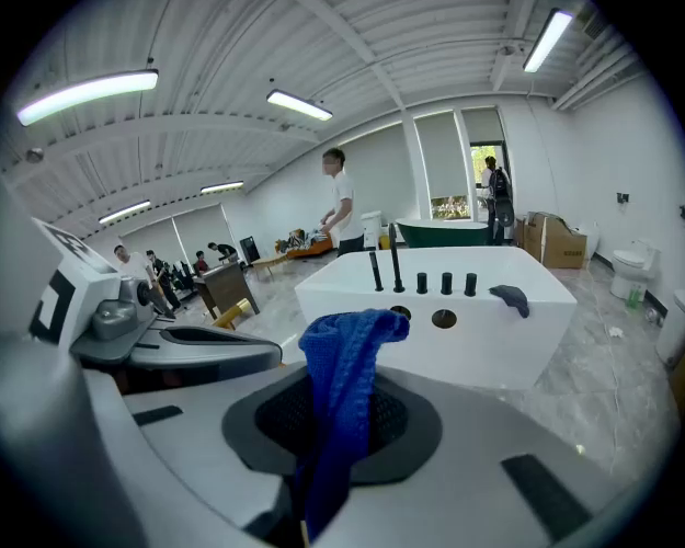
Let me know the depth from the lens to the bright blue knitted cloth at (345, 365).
roughly 0.07m
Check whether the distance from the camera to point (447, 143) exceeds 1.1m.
yes
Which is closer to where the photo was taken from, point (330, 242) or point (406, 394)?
point (406, 394)
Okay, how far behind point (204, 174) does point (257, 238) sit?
roughly 2.64m
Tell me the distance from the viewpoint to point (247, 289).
roughly 1.95m
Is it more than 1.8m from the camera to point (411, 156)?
yes
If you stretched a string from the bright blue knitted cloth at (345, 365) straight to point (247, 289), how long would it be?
roughly 2.24m
